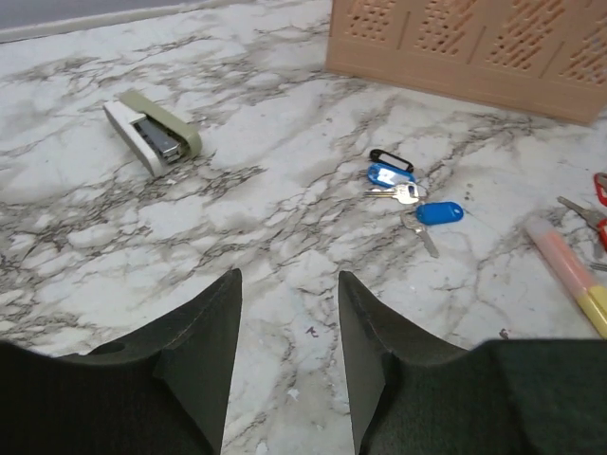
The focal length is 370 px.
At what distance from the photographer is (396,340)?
0.259ft

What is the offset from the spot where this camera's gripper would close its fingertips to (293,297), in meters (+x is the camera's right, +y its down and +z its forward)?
(-0.004, 0.033, 0.150)

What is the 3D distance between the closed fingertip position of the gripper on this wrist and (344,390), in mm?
150

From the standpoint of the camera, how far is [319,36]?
20.29 inches

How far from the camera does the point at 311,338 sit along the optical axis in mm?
281

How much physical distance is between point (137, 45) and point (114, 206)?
0.263m

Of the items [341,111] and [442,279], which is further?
[341,111]

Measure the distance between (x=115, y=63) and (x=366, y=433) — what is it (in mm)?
512

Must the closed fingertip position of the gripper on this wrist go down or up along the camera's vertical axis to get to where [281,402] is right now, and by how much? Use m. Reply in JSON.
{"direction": "down", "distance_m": 0.099}

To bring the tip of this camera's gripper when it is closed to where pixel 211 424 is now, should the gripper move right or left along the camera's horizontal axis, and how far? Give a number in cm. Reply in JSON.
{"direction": "left", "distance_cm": 1.9}

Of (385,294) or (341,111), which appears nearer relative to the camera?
(385,294)

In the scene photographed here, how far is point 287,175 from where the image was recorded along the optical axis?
1.211ft

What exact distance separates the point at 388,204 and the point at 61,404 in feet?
1.097

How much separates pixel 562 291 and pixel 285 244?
243 millimetres

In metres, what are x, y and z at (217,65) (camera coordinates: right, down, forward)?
(-0.112, -0.209, 0.464)

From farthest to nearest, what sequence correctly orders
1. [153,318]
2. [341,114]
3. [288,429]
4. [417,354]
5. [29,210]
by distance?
[341,114] > [29,210] > [153,318] > [288,429] > [417,354]

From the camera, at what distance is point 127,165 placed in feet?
1.192

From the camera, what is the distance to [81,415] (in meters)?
0.049

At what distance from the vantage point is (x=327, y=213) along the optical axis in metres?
0.347

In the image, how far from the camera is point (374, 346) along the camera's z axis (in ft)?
0.250

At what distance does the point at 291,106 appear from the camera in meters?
0.428

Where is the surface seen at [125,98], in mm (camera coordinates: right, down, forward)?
(-185, -137, 377)

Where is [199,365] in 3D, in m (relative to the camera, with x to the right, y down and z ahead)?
(-0.026, 0.033, 0.090)

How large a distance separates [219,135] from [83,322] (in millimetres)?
221

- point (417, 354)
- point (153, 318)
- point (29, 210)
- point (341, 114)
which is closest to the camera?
point (417, 354)

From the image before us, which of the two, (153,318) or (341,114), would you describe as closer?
(153,318)

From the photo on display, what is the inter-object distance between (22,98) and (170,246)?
27.2cm
